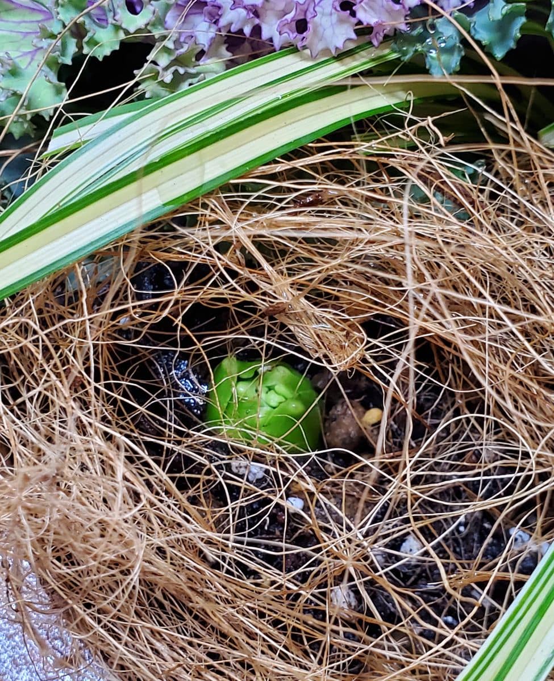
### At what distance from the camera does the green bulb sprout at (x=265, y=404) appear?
25 centimeters.

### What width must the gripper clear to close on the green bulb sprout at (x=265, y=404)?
3 centimeters.

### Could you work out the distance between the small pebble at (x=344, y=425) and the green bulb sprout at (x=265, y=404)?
2 centimeters.

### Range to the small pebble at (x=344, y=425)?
25 centimeters.

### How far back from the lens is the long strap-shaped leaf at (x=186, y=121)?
24 centimeters.

